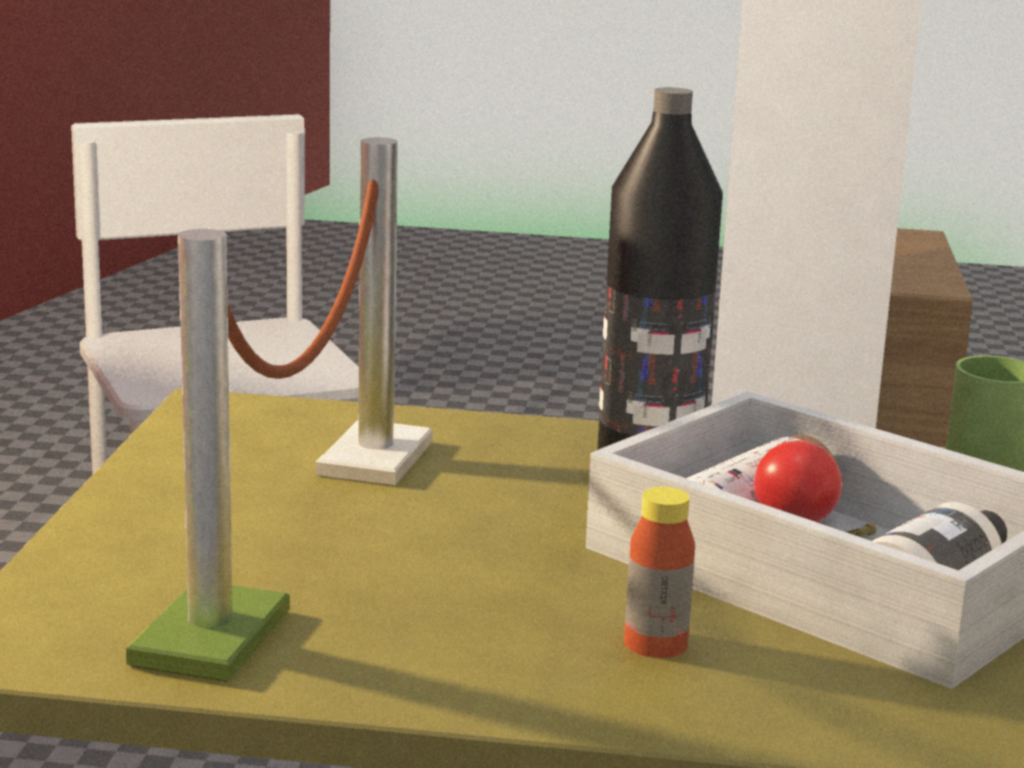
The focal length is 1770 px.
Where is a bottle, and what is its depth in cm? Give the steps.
Location: (660, 576)
Endpoints: (655, 657), (666, 487)
Span in pixels = sqrt((666 - 655)^2 + (657 - 487)^2) = 170 px
True span: about 11.2 cm
Distance from the camera = focal length * true span / span in pixels = 1770 * 11.2 / 170 = 116.6 cm
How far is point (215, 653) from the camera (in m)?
1.102
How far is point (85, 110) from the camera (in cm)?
506.9
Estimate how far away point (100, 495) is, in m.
1.371
